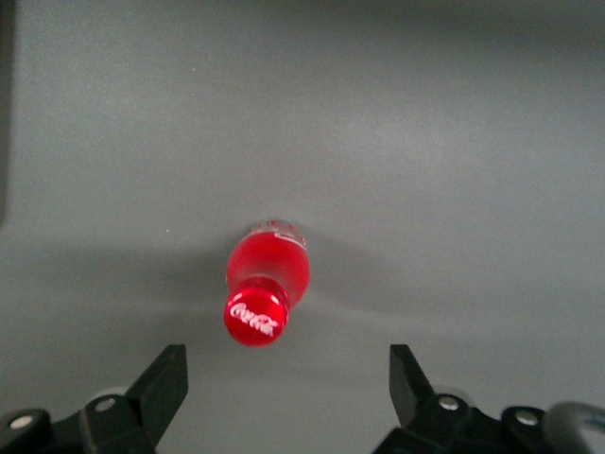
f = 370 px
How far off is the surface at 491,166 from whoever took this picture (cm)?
33.3 centimeters.

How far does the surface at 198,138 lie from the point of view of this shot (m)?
0.318 meters.

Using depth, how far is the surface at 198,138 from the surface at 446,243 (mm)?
244 millimeters.

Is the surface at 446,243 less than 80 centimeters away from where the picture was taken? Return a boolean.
True

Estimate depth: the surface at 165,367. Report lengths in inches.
4.8 inches.

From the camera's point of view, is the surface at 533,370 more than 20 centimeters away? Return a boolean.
True

